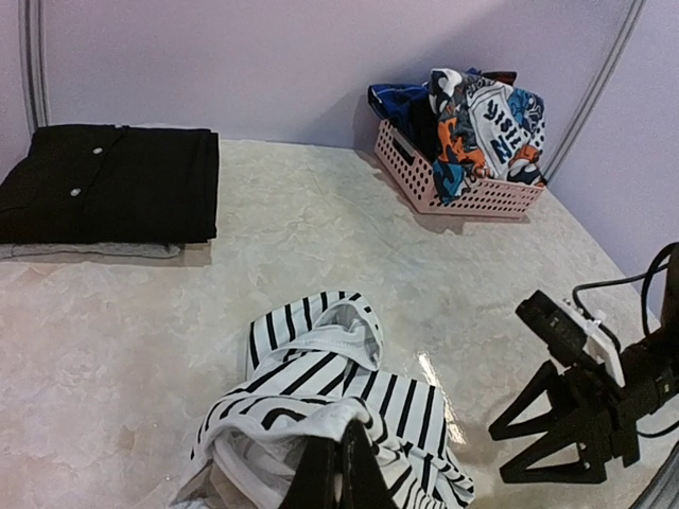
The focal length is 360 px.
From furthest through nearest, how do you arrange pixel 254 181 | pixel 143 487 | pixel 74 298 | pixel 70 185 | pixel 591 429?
pixel 254 181 > pixel 70 185 > pixel 74 298 > pixel 143 487 > pixel 591 429

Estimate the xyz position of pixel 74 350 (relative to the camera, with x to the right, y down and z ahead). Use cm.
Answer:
(-23.0, 8.9, 25.1)

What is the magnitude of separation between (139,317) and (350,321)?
0.644 ft

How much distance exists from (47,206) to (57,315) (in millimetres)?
114

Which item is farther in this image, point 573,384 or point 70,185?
point 70,185

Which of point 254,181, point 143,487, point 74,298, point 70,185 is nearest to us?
point 143,487

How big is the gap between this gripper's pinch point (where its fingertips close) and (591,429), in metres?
0.190

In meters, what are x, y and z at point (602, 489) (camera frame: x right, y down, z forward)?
(0.297, 0.269, 0.266)

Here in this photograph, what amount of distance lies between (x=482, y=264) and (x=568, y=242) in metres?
0.316

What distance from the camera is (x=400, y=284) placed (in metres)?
0.425

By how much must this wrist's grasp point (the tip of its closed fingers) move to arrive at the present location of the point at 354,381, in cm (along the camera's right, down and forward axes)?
(1.5, 6.0, 20.3)

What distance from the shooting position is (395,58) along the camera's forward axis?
1.881 feet

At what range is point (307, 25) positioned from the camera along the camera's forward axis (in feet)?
1.620

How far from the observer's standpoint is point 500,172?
0.540m

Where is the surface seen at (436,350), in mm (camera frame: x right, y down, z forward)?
(106, 108, 366)

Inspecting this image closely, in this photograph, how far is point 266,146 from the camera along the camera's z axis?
1.912 ft

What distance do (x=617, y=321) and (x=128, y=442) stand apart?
2.367ft

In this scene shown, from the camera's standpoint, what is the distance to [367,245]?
463mm

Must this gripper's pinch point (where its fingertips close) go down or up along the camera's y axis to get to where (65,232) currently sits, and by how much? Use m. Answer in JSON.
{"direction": "up", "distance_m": 0.069}

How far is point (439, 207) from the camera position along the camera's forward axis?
55.3 centimetres

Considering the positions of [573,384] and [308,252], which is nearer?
[573,384]

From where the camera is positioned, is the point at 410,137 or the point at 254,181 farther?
the point at 410,137

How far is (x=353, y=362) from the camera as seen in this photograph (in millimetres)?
302

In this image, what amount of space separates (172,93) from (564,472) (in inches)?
26.35

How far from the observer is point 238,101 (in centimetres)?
55.2

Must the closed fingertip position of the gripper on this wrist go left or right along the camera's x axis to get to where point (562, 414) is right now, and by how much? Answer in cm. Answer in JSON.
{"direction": "right", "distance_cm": 18.7}

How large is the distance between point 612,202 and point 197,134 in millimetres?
929
